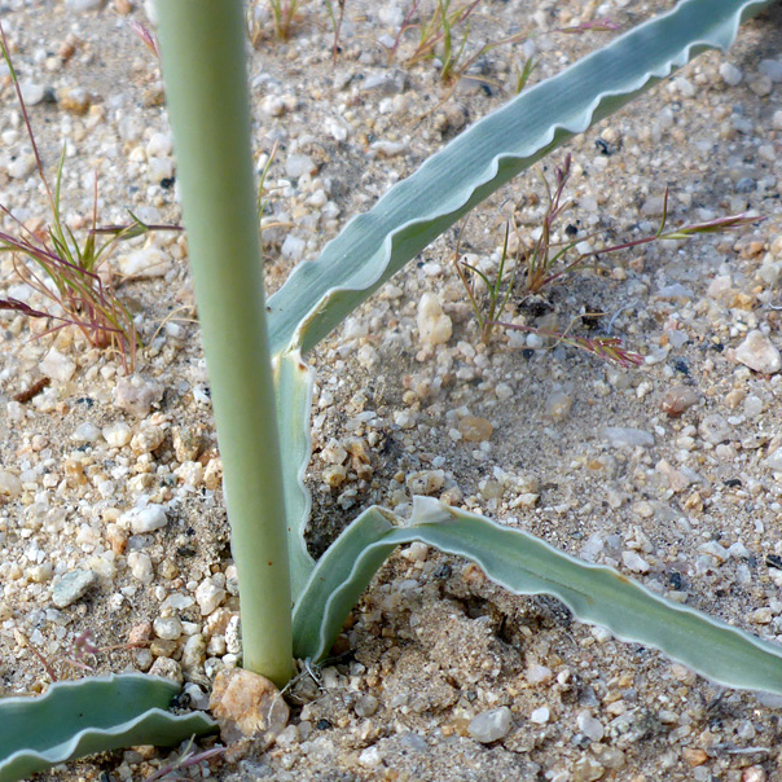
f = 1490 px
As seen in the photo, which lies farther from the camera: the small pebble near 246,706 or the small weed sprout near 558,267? The small weed sprout is farther.
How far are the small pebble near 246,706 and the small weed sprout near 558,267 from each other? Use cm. 13 cm or so.
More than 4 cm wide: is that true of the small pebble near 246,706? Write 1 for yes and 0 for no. 0
